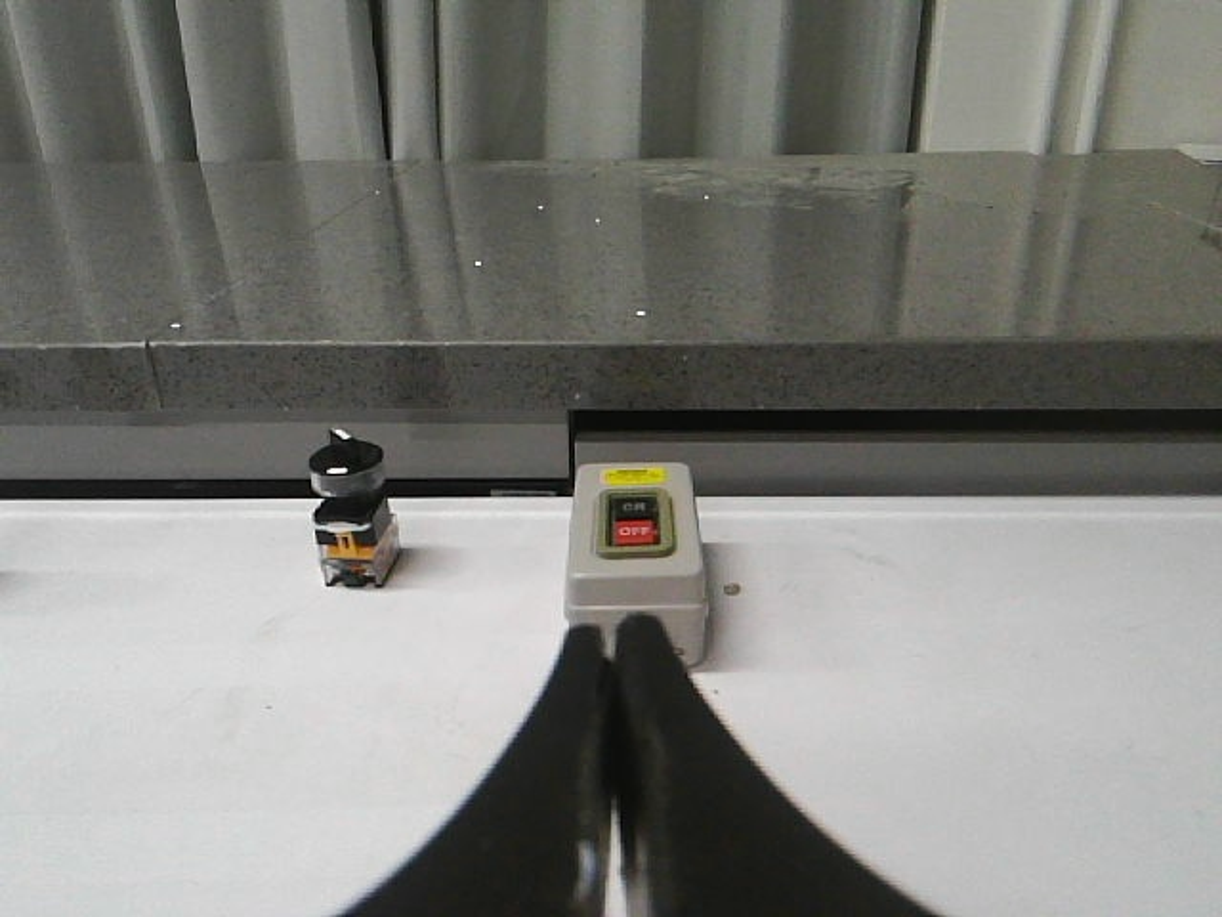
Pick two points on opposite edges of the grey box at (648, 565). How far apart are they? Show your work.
True size ≈ 5.6 cm
Opposite edges: (568, 565), (705, 565)
Size in the image = 705 − 568 = 137 px
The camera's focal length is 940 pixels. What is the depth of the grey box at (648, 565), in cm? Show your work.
Distance from the camera = focal length × true size / size in the image = 940 × 5.6 / 137 = 38.4 cm
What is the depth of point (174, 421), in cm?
53.1
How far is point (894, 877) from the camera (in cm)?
30.4
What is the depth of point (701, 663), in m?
0.40
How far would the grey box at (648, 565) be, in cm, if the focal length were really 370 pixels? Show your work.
Distance from the camera = focal length × true size / size in the image = 370 × 5.6 / 137 = 15.1 cm
